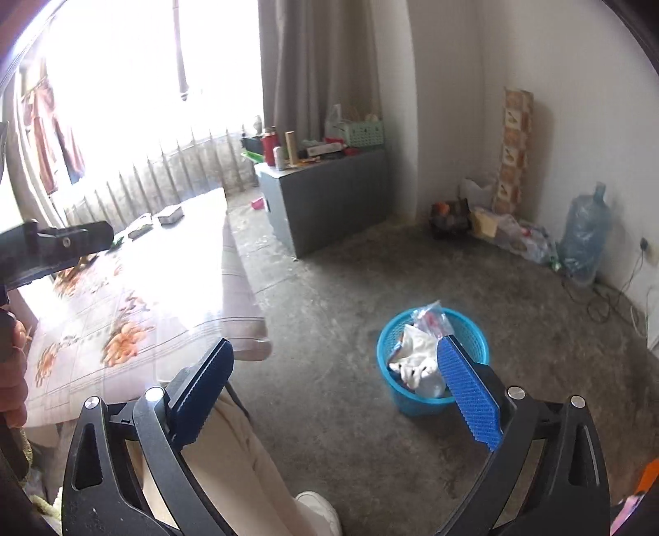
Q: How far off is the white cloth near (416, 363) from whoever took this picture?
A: 495 millimetres
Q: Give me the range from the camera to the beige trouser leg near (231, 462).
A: 226 millimetres
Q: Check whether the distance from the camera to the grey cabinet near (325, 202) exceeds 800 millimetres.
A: yes
